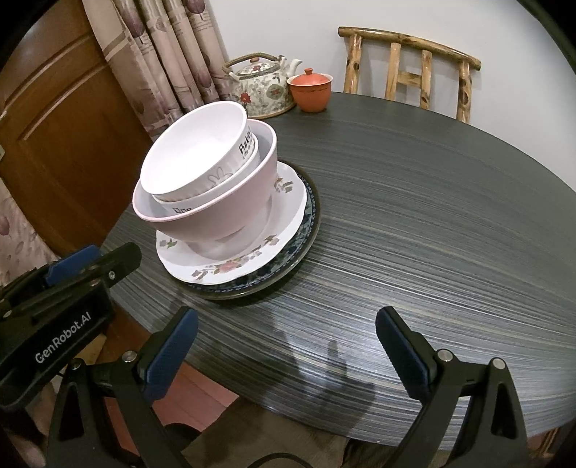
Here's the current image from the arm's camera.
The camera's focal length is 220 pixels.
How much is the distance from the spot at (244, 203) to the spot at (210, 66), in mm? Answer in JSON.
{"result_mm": 838}
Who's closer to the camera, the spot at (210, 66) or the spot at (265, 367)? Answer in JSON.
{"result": "spot at (265, 367)"}
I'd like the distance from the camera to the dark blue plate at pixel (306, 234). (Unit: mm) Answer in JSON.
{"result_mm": 205}
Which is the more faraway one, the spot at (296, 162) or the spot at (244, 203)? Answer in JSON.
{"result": "spot at (296, 162)"}
